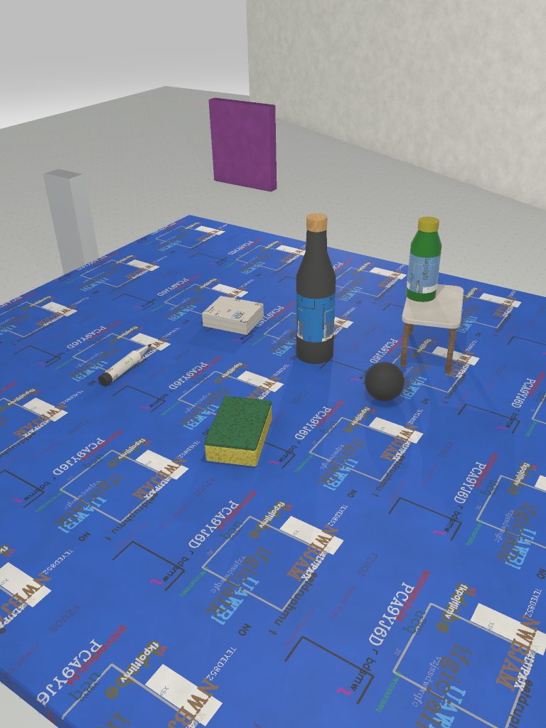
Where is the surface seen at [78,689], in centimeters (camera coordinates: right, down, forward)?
(-17.7, 29.5, 60.9)

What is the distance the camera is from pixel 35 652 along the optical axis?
641mm

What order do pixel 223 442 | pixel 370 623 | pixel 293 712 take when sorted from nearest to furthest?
1. pixel 293 712
2. pixel 370 623
3. pixel 223 442

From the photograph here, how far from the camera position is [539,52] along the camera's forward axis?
10.947ft

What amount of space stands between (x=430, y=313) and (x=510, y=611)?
1.525 feet

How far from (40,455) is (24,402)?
13.3 centimetres

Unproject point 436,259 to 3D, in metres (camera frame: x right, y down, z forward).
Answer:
(0.245, -0.156, 1.001)

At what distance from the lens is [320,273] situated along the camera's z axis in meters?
0.98

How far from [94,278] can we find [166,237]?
0.24m

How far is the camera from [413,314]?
3.284 feet

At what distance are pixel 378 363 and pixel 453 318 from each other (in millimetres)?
136

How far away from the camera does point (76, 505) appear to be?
0.81 metres

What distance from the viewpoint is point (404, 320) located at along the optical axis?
0.99 m

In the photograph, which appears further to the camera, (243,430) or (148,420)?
(148,420)

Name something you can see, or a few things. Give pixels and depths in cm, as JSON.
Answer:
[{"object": "ball", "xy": [384, 381], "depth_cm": 93.6}]

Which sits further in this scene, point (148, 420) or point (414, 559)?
point (148, 420)

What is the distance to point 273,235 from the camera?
1.51 meters

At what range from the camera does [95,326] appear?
1176mm
